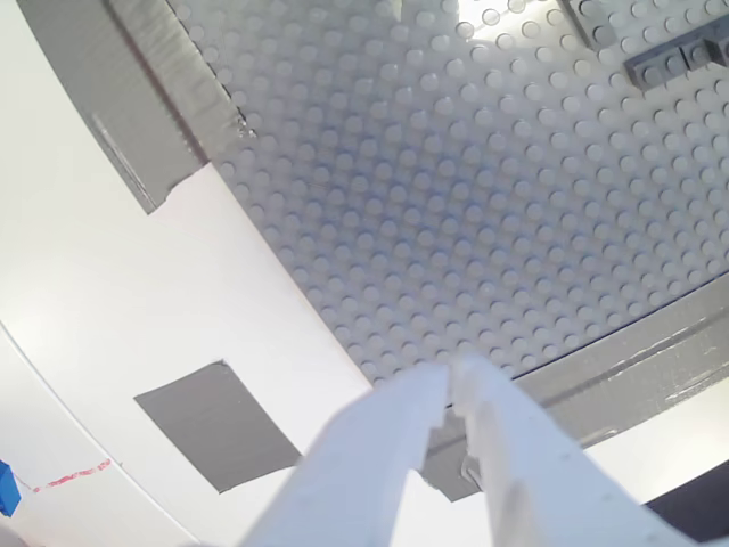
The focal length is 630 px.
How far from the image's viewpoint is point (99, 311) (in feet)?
0.687

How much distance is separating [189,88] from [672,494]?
0.252 metres

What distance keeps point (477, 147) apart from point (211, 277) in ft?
0.318

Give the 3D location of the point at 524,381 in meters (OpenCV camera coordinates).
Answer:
(0.043, 0.046, 0.210)

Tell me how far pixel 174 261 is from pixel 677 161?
0.166 metres

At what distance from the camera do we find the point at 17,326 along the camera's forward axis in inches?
8.51

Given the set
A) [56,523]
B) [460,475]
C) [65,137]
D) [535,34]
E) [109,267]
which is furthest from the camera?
[56,523]

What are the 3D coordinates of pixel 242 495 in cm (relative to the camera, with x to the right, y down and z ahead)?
(-6.9, 10.8, 24.7)

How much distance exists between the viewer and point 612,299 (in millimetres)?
193

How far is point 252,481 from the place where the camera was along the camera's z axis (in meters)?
0.242

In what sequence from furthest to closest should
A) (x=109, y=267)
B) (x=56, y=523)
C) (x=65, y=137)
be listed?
1. (x=56, y=523)
2. (x=109, y=267)
3. (x=65, y=137)

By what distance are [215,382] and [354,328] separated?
6.1 centimetres

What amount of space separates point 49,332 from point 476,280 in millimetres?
172

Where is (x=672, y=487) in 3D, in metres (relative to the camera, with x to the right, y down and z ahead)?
(0.123, 0.107, 0.235)

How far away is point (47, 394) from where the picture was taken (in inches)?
9.11

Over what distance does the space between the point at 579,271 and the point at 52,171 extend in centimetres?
18.3

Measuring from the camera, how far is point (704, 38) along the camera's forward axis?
0.144 meters

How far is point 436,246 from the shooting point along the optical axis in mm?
190

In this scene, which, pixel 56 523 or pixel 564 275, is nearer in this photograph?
pixel 564 275

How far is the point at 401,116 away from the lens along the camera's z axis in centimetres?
17.2

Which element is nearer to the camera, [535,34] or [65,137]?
[535,34]

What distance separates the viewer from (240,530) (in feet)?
0.848
